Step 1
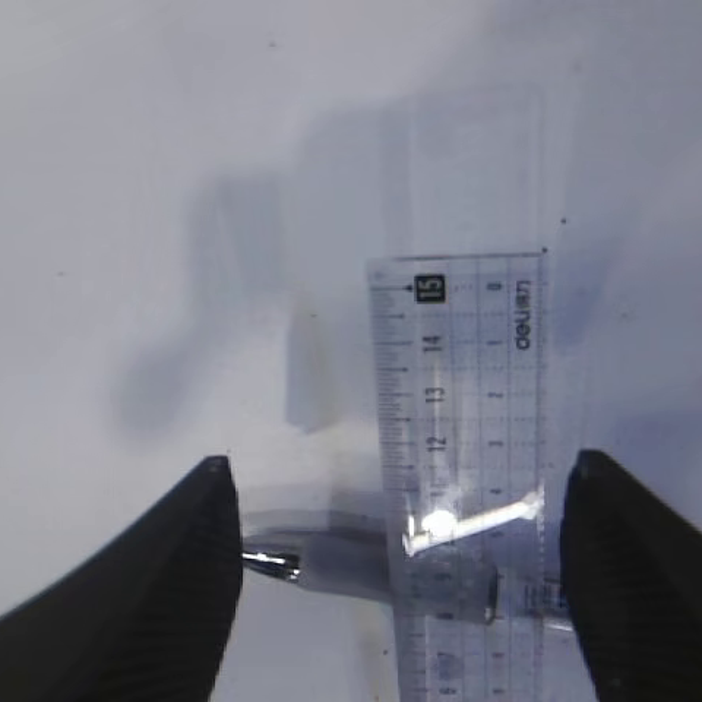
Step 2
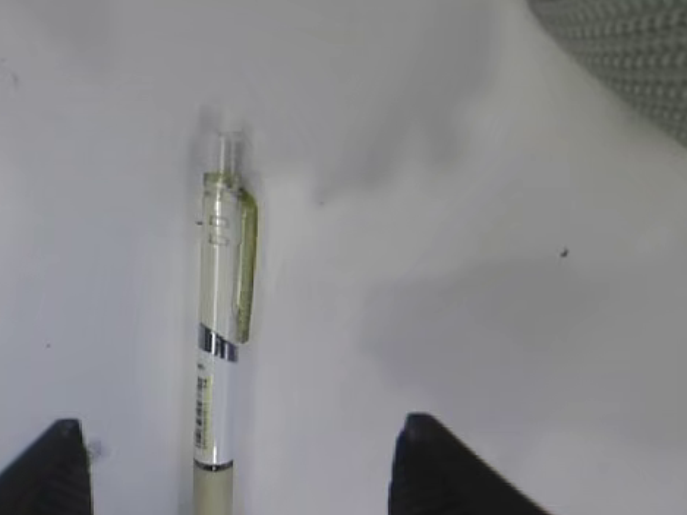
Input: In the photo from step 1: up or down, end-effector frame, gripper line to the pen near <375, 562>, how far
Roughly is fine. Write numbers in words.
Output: down by three centimetres
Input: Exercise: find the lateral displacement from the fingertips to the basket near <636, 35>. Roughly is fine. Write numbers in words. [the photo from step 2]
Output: right by nine centimetres
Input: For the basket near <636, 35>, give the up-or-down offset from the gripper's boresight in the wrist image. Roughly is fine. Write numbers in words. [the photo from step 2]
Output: up by six centimetres
